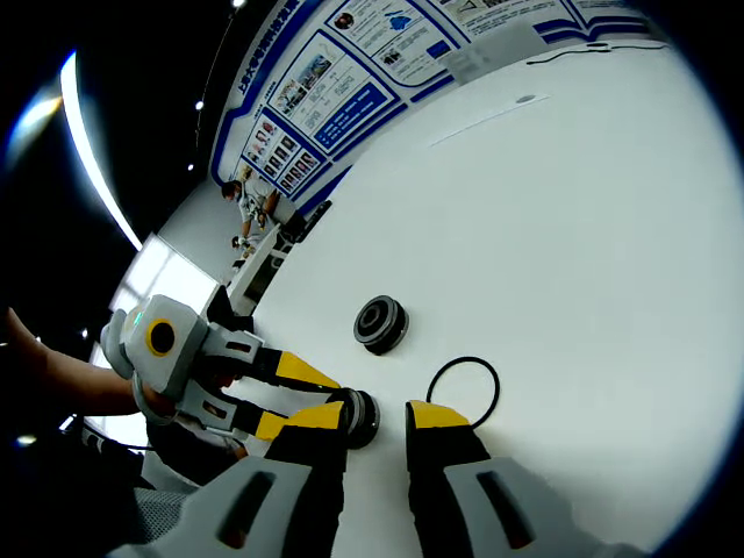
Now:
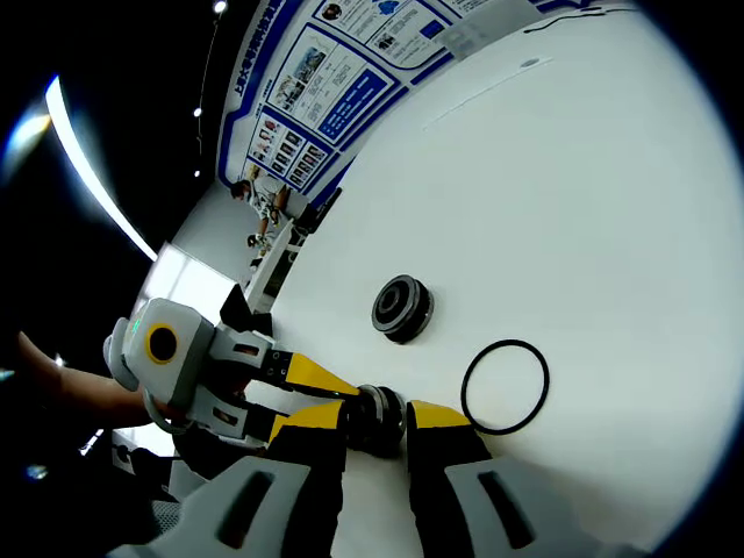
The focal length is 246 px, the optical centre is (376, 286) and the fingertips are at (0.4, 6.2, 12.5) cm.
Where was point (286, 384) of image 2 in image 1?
[275, 379]
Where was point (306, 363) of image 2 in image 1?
[294, 360]
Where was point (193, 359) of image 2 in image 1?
[186, 354]
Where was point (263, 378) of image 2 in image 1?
[252, 374]
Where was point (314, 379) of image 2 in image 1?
[302, 375]
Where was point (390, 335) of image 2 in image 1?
[368, 346]
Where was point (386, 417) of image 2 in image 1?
[363, 417]
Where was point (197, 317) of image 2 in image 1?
[193, 315]
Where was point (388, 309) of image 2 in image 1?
[369, 324]
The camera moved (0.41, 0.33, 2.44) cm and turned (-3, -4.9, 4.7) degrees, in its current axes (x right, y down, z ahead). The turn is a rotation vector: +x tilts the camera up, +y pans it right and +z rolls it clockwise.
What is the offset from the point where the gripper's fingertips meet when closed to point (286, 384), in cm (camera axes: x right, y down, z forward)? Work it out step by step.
Match in image 1: (275, 379)
Lens distortion: too large to triangulate
Depth by eye ≈ 13.9 cm
Right of the camera ≈ -5.7 cm
Down from the camera ≈ 6.2 cm
From the fingertips = (right, down, depth) - fingertips = (-5.7, 6.2, 13.9) - (0.4, 6.2, 12.5) = (-6.1, 0.0, 1.4) cm
If I closed now, would that point be between the fingertips? no
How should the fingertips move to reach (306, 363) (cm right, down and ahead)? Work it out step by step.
Match in image 1: (294, 360)
Lens distortion: too large to triangulate
Depth by eye ≈ 14.0 cm
Right of the camera ≈ -4.3 cm
Down from the camera ≈ 4.7 cm
From the fingertips = (right, down, depth) - fingertips = (-4.3, 4.7, 14.0) - (0.4, 6.2, 12.5) = (-4.7, -1.5, 1.5) cm
If I closed now, would that point be between the fingertips? maybe
